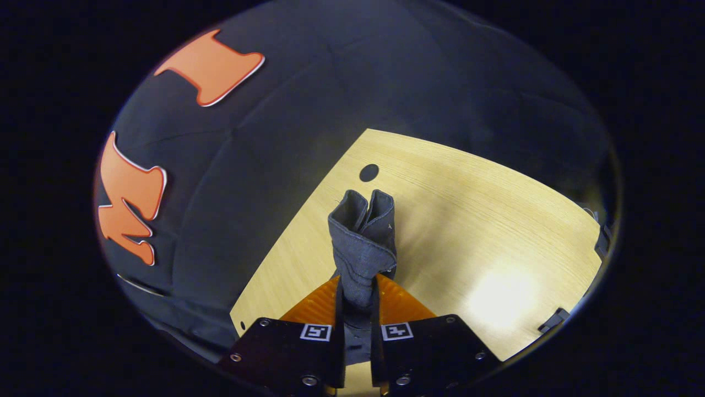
Measure the spot at pixel (304, 235) to the spot at pixel (331, 312), straight line. [cm] Answer in JSON. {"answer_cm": 36.6}
How far is the spot at pixel (331, 312) from me, looking through this camera (cm)? Answer in JSON. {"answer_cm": 8.5}
Can you measure the spot at pixel (440, 205) to the spot at pixel (287, 275) (cm)? Answer in JSON. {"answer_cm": 39.8}
How far does the camera sit from the spot at pixel (331, 329) (cm)? Answer in JSON. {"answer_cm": 6.5}
Camera-to-spot at pixel (287, 275) range (cm)? Answer in JSON. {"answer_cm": 39.9}
how far away is the spot at pixel (440, 205) from the camera in this shot
[cm] Answer in JSON. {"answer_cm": 27.9}
Checking: how far is the spot at pixel (288, 135) from my camera right now (cm)? Answer in JSON. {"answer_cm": 34.2}
hey which is further back, the spot at pixel (216, 177) or the spot at pixel (304, 235)
Answer in JSON. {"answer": "spot at pixel (304, 235)"}
